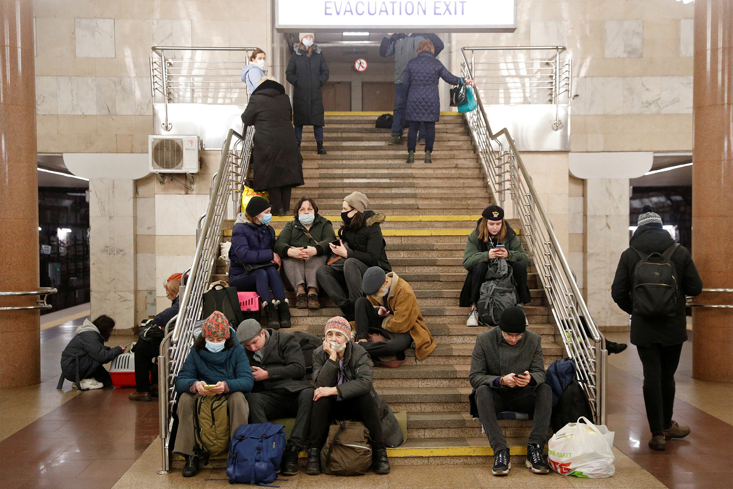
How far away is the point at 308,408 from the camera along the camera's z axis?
202 inches

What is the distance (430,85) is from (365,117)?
2.46 metres

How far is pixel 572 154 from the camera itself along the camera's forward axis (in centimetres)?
1200

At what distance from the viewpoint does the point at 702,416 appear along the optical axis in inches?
251

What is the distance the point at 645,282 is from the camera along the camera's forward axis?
5441 mm

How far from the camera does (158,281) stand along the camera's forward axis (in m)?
11.2

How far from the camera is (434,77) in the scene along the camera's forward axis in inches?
387

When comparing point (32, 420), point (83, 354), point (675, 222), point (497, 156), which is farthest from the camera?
point (675, 222)

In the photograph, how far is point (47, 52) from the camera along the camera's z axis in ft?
38.6

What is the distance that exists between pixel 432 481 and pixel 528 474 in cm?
76

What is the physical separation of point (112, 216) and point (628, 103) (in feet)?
32.1

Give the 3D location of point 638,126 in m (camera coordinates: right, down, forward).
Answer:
(5.04, -2.19, 11.96)

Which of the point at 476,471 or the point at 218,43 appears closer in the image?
the point at 476,471

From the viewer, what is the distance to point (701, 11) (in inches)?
314

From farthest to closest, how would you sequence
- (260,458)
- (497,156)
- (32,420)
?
1. (497,156)
2. (32,420)
3. (260,458)

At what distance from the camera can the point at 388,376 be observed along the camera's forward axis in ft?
19.5

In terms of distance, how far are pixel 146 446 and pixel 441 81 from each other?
1011 centimetres

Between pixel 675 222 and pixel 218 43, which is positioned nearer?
pixel 218 43

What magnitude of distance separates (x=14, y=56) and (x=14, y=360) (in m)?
3.66

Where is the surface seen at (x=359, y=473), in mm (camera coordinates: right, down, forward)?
(-54, 1744, 4918)

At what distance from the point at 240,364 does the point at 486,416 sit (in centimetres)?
199

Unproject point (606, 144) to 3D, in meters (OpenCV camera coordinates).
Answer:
(4.45, -1.85, 11.97)

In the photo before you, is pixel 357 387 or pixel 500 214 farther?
pixel 500 214
